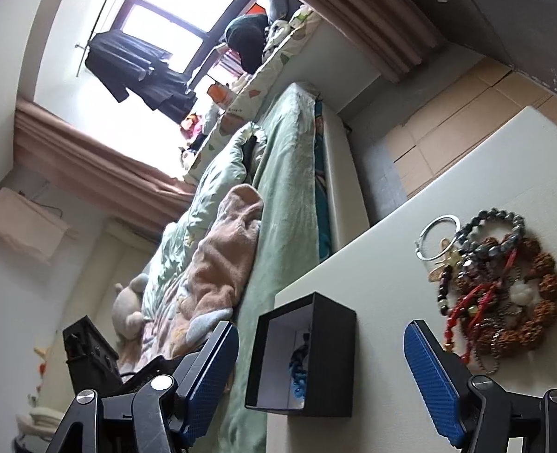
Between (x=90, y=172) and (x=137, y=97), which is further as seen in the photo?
(x=137, y=97)

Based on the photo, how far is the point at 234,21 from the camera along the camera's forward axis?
64.99 inches

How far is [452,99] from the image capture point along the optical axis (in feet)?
3.105

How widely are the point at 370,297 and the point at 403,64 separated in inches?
57.03

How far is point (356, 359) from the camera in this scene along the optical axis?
0.249 meters

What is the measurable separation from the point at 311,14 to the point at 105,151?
1.674 metres

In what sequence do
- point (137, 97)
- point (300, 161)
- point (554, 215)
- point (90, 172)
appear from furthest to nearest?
point (137, 97)
point (90, 172)
point (300, 161)
point (554, 215)

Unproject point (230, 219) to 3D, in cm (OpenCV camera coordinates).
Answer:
(-11.9, -1.8, 71.1)

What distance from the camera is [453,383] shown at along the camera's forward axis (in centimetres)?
6.3

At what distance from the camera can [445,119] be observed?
0.935 metres

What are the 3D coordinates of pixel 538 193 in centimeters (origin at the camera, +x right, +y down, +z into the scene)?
(20.3, -3.2, 15.7)

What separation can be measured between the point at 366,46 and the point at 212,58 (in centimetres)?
94.0

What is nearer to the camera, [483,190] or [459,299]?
[459,299]

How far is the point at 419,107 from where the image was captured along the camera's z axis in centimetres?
112.8

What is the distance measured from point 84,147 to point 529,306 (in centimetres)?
246.6

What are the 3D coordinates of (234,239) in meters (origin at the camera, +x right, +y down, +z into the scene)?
(-0.095, 0.027, 0.613)

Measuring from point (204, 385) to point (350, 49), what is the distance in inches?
67.16

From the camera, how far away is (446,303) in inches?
7.10

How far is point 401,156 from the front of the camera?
1.079 metres

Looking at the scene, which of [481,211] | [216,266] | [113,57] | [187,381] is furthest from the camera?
[113,57]

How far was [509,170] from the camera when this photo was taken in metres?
0.190

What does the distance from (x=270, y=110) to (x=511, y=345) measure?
5.126ft

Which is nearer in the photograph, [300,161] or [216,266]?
[216,266]
